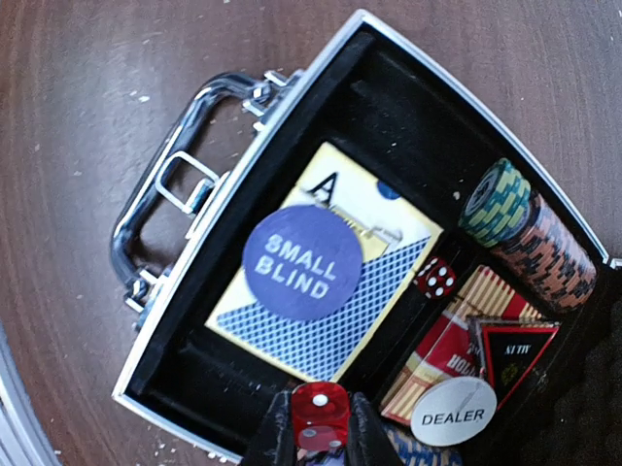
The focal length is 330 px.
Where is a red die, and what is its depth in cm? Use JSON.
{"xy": [321, 403], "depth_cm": 8.3}
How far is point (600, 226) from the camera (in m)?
0.186
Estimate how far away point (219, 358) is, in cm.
15.1
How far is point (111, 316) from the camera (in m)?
0.146
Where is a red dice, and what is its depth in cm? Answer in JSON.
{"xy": [434, 281], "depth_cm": 14.5}
